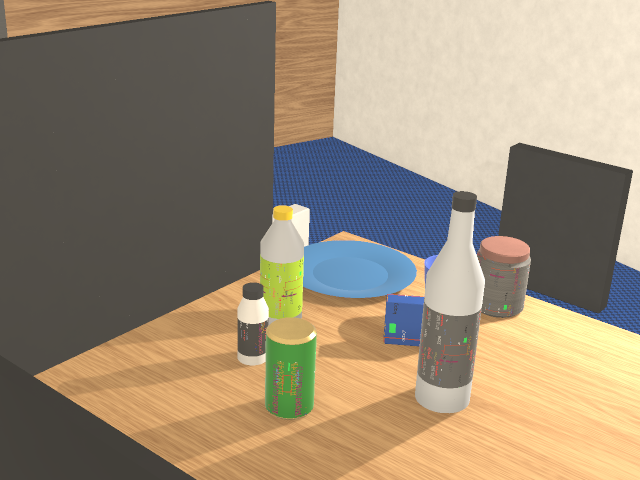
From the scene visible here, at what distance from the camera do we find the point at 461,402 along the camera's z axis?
1.17 metres

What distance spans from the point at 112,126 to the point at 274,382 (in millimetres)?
577

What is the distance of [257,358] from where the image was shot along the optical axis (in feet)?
4.13

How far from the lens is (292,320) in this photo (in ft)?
3.74

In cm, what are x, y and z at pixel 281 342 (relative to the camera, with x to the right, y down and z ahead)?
(-4.9, 13.0, 109.5)

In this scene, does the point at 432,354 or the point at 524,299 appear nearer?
the point at 432,354

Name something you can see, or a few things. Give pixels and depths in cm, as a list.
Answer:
- bottle [282,266]: 132.3 cm

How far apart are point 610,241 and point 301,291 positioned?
2.22m

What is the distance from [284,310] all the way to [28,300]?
42.8 centimetres

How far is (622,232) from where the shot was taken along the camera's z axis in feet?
12.48

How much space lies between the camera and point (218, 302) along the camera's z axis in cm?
143.4

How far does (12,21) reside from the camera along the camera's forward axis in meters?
4.03

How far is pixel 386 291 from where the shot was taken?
57.59 inches

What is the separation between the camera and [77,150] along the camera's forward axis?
141.1 centimetres

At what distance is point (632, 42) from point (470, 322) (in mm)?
2835

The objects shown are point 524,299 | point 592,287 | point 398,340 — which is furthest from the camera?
point 592,287

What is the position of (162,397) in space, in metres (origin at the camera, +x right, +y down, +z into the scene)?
(-0.215, 0.215, 1.180)

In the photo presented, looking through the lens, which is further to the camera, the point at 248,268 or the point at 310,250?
the point at 248,268
